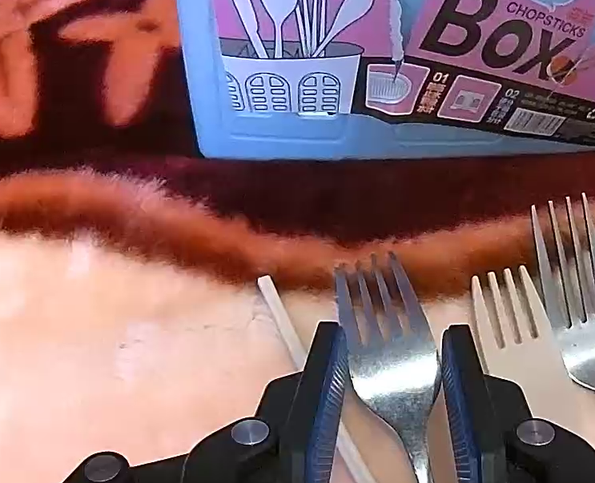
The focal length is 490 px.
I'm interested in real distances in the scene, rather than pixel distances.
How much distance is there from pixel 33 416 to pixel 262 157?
0.12 m

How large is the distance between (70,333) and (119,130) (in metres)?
0.09

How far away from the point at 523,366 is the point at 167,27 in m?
0.21

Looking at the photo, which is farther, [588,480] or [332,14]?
[332,14]

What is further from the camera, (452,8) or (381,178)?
(381,178)

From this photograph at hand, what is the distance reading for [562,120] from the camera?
0.547 feet

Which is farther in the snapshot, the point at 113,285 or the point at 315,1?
the point at 113,285

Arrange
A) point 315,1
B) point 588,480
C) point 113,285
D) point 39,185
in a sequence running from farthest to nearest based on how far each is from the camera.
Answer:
point 39,185, point 113,285, point 315,1, point 588,480

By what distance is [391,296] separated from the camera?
0.14 meters

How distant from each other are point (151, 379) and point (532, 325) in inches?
4.44

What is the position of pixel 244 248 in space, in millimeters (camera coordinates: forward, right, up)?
(155, -17, -2)

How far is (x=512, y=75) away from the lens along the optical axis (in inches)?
5.76

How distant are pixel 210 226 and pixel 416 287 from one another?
0.07 metres

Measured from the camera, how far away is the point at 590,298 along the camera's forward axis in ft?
0.46

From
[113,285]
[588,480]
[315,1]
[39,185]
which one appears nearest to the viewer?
[588,480]

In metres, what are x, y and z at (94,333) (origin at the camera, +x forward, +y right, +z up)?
(0.139, -0.062, -0.027)

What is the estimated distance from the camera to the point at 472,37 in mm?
134

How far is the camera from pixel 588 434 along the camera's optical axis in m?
0.12

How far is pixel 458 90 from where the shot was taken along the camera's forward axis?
0.15 m

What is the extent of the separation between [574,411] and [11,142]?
0.23 metres

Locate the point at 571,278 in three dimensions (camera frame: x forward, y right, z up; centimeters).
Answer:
(14.4, 8.9, -1.3)

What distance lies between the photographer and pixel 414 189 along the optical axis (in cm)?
16.8

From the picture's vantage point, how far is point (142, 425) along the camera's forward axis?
124 mm
